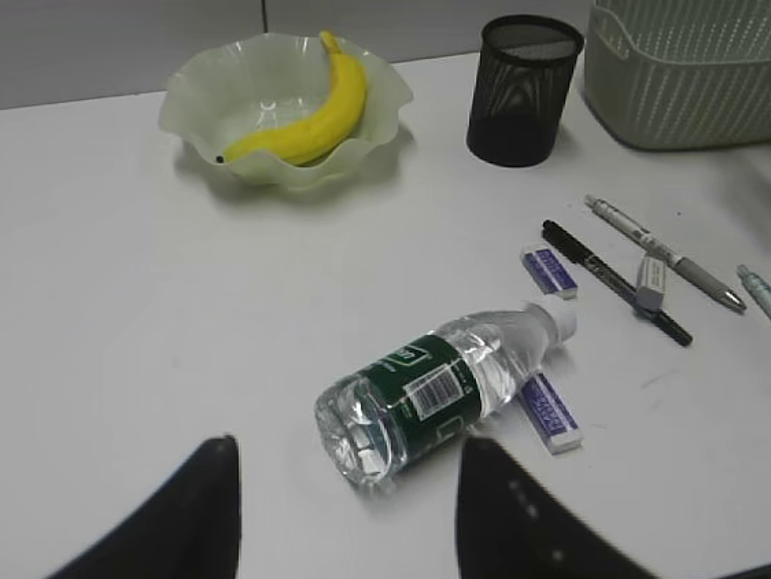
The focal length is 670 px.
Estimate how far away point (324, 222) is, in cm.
54.5
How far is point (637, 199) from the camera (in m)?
0.563
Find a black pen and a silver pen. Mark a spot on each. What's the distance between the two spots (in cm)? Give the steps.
Black pen: at (561, 240), depth: about 51.9 cm
Silver pen: at (681, 264), depth: about 50.0 cm
Difference across the image: about 8.3 cm
Depth difference = 51.9 - 50.0 = 1.9 cm
Total distance = sqrt(difference across the image^2 + depth difference^2) = sqrt(8.3^2 + 1.9^2) = 8.5 cm
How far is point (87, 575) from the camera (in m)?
0.076
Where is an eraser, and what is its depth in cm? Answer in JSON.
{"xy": [541, 261], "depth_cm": 49.7}
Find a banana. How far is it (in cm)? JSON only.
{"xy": [309, 137], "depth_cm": 57.5}
